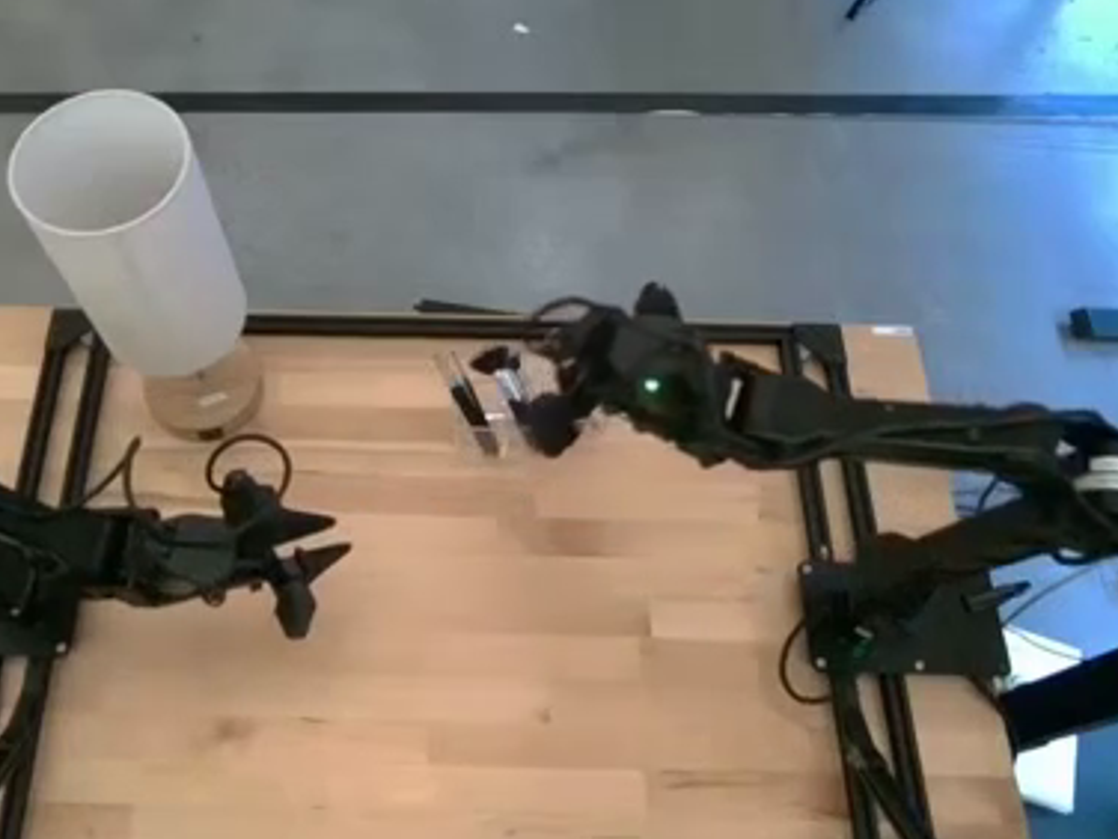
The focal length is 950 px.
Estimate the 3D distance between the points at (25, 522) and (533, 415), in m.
0.446
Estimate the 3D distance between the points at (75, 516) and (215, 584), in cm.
13.9
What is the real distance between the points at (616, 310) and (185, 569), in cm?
42.6
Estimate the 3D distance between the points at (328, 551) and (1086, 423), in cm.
63.8
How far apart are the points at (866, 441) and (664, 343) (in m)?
0.170
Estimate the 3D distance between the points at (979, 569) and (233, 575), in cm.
66.4
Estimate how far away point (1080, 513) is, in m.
0.665
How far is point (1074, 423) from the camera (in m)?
0.681
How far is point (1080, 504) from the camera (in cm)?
66.2
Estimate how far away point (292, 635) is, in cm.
88.1
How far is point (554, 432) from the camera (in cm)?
86.7
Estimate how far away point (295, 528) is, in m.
0.960
